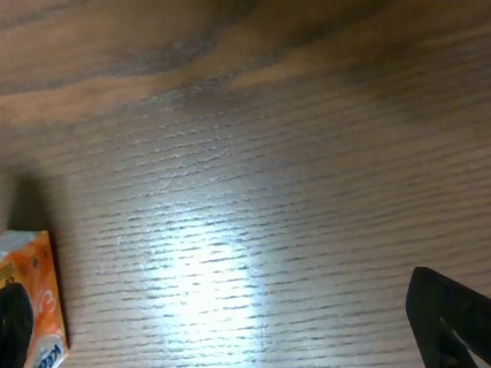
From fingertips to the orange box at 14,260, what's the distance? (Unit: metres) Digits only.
0.104

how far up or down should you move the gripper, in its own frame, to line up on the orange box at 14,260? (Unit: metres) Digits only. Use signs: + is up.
-0.029

